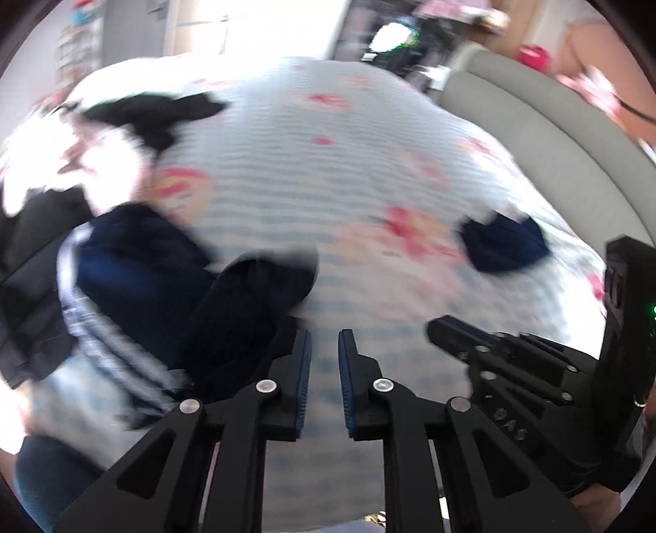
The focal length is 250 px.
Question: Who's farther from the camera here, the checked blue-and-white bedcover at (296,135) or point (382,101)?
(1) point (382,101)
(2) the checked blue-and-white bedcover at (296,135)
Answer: (1) point (382,101)

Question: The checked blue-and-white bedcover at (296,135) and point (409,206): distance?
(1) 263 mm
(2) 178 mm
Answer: (1) 263 mm

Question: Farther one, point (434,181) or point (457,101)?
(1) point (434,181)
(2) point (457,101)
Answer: (2) point (457,101)

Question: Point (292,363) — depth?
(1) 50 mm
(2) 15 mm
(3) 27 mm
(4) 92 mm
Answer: (4) 92 mm

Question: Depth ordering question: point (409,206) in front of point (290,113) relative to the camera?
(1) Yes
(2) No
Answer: (1) Yes

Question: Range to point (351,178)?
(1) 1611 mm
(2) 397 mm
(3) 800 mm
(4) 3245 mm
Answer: (2) 397 mm

